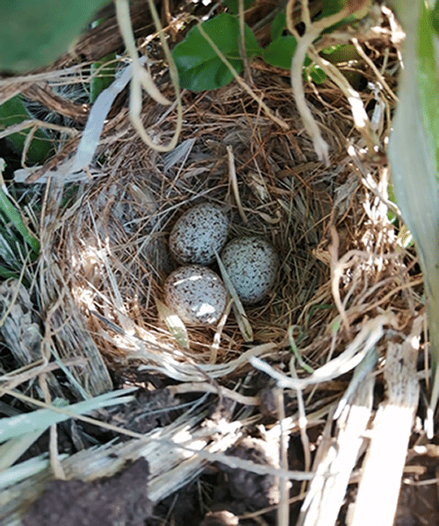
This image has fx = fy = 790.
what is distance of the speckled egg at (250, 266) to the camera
Approximately 9.0 inches
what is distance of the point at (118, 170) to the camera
Approximately 8.4 inches
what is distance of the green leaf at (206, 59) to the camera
Approximately 7.3 inches
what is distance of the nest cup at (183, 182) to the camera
Approximately 9.2 inches
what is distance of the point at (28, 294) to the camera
Approximately 7.5 inches
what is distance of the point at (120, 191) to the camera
Approximately 8.7 inches
